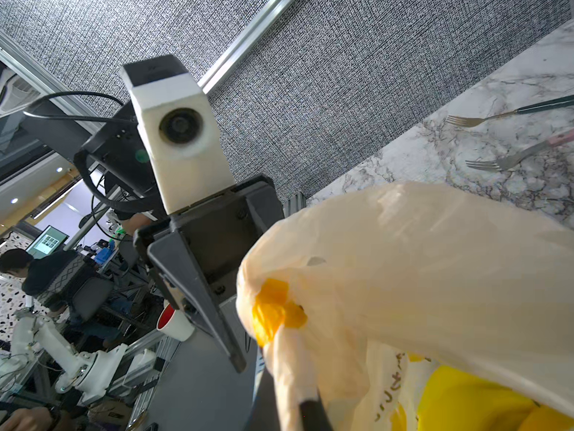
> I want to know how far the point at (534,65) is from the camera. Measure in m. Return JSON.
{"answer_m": 0.486}
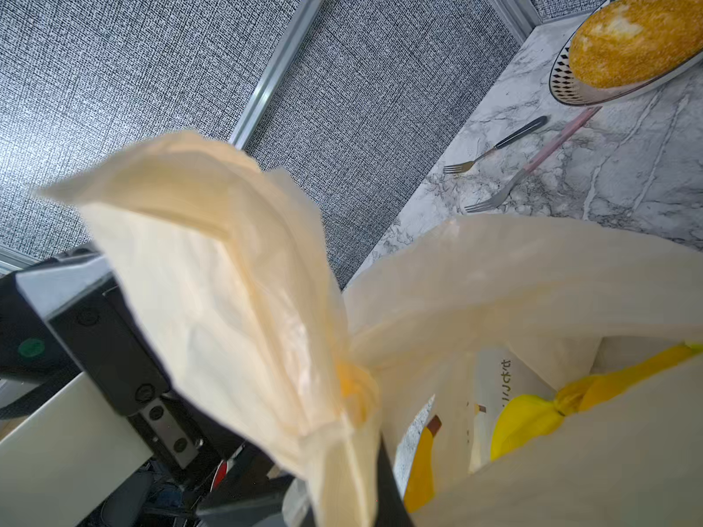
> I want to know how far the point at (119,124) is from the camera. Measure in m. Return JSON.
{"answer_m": 0.612}
